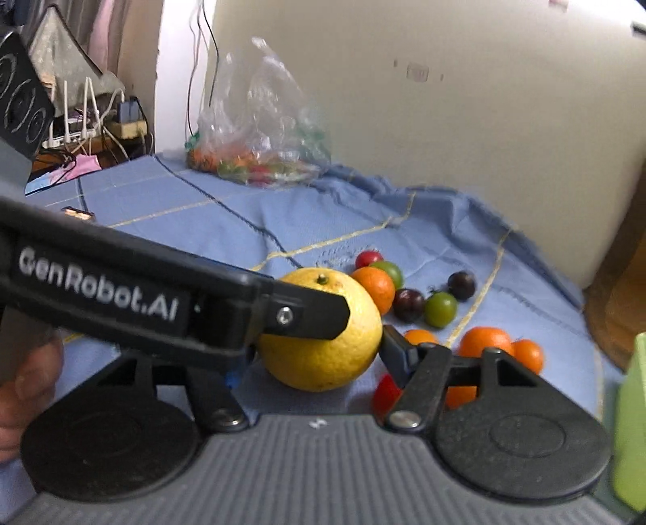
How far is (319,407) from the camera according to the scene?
15.0 centimetres

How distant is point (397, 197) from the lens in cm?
43.6

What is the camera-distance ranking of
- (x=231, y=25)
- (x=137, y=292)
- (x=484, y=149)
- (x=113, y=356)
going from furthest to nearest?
(x=231, y=25) → (x=484, y=149) → (x=113, y=356) → (x=137, y=292)

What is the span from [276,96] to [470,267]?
359 mm

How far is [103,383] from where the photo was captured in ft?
0.203

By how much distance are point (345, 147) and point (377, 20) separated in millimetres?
238

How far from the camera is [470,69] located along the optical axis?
0.319 metres

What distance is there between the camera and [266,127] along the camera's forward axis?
1.419 feet

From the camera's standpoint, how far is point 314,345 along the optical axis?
115 millimetres

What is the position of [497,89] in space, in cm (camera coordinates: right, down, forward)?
(24.6, -23.2, 30.7)

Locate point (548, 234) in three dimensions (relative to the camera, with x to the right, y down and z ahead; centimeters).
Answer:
(32.5, -3.5, 32.8)

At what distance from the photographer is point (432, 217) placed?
0.400m

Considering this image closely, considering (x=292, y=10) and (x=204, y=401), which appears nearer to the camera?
(x=204, y=401)

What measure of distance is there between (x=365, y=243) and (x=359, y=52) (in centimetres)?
33.8

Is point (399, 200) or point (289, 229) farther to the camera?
point (399, 200)

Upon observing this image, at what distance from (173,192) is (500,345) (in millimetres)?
416

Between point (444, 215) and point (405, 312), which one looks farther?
point (444, 215)

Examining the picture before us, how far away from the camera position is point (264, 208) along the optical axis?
1.190 feet

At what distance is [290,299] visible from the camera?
0.092m

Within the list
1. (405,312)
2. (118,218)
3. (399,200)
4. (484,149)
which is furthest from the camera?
(399,200)

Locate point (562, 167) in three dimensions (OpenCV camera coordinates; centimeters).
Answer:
(32.6, -12.2, 28.6)

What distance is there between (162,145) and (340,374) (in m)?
0.789

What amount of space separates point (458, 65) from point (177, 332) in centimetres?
45.9
